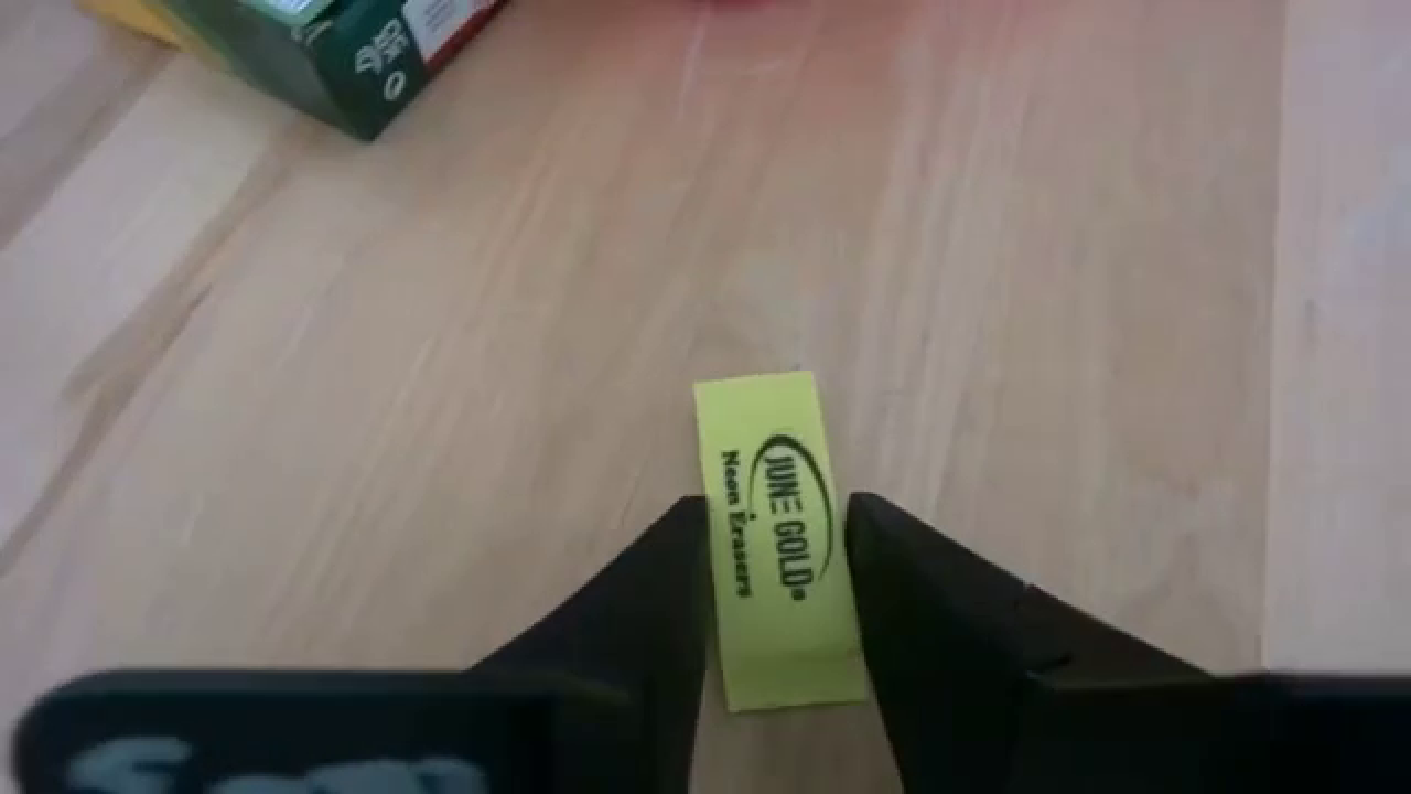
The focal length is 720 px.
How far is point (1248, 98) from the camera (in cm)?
12.9
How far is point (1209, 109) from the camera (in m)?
0.129
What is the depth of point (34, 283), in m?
0.127
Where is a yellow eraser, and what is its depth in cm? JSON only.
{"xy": [770, 541], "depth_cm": 9.7}
